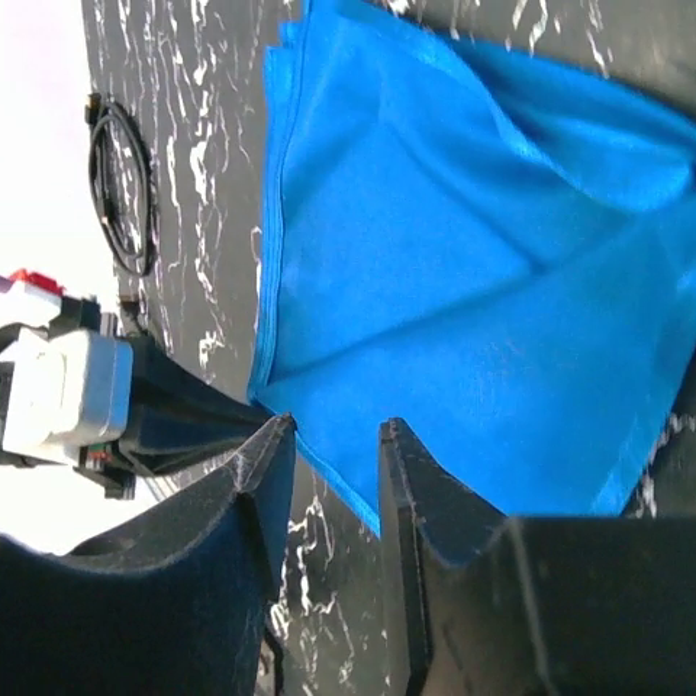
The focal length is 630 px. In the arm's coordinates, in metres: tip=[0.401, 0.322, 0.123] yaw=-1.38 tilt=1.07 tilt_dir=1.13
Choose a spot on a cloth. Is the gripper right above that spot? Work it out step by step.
Cloth: pixel (506, 210)
Going straight down, the gripper lands at: (589, 352)
Offset right in the image ≈ -0.040 m
Offset up in the image ≈ 0.041 m
Image right, in the arm's axes = (cos(yaw), sin(yaw)) = (cos(-1.38), sin(-1.38)) = (0.190, -0.982)
Image up, in the arm's axes = (-sin(yaw), cos(yaw)) = (0.982, 0.190)
Move = offset right × image right + offset up × image up = -0.040 × (0.190, -0.982) + 0.041 × (0.982, 0.190) = (0.033, 0.047) m
Target = tip + move = (0.401, 0.322) + (0.033, 0.047) = (0.434, 0.369) m
Distance to move = √(0.033² + 0.047²) = 0.057 m
Lined up (within 0.02 m)? 0.057 ≥ 0.02, so no
